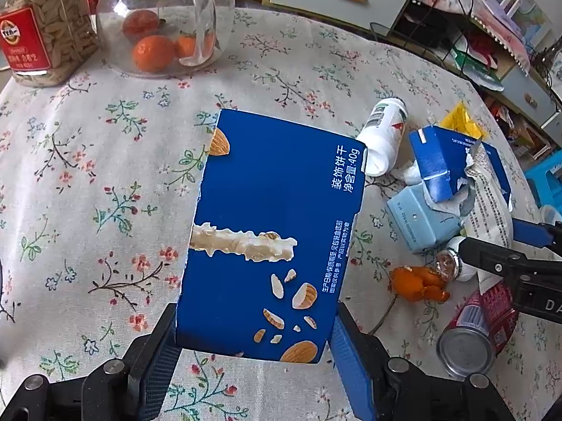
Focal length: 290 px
Query: Depth reading at the bottle at (381, 134), in centimetres?
Result: Approximately 20.7 cm.
Query: Depth reading at the blue box at (286, 188), in centimetres?
Result: Approximately 9.4 cm.
Query: Confirm or deny: the blue box at (286, 188) is wider than 9 cm. True or false?
Result: false
